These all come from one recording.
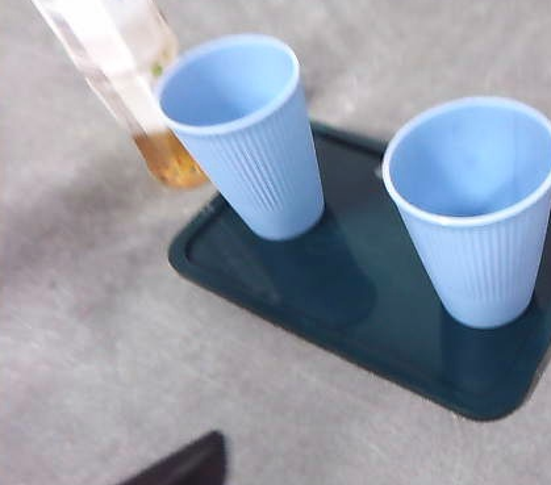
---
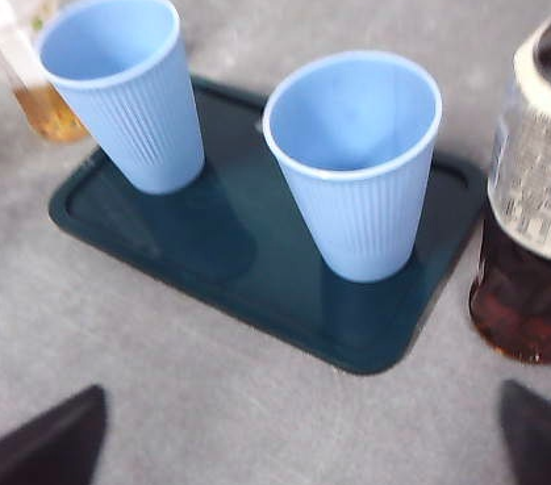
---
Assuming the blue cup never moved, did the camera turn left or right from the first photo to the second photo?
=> Right.
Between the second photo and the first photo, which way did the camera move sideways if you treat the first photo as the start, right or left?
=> Right.
